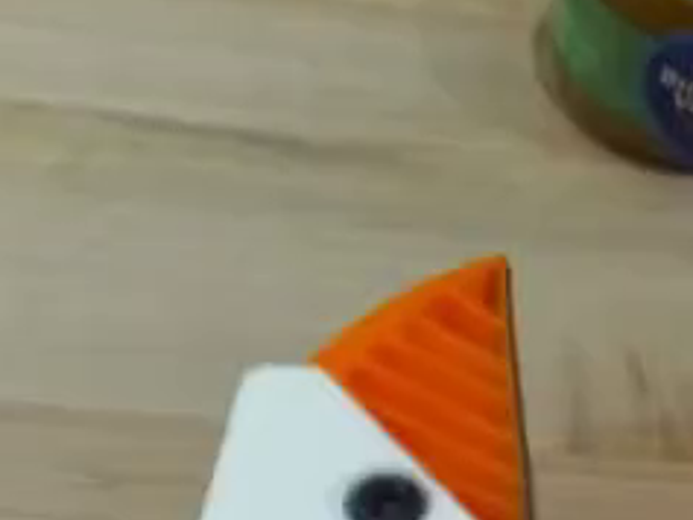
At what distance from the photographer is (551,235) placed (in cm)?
37.7

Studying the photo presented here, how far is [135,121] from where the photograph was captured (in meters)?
0.389

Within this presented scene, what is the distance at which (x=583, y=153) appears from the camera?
15.35 inches

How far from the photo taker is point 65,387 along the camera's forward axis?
13.40 inches

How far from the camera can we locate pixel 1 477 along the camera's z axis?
32.4 cm

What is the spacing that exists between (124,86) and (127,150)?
0.091 ft

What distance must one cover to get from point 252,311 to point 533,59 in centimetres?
14.5

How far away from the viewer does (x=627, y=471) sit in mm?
337

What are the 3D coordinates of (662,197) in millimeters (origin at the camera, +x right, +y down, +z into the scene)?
(118, -23, 385)

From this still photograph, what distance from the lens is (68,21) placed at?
1.328 feet

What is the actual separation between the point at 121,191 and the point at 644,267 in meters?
0.185

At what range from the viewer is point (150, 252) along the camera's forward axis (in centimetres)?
36.7

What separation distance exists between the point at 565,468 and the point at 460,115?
5.47 inches

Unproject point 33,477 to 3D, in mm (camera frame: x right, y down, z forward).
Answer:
(-89, 63, 324)

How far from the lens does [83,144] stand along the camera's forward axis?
1.260 ft

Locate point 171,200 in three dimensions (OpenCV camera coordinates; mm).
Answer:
(-59, -21, 377)
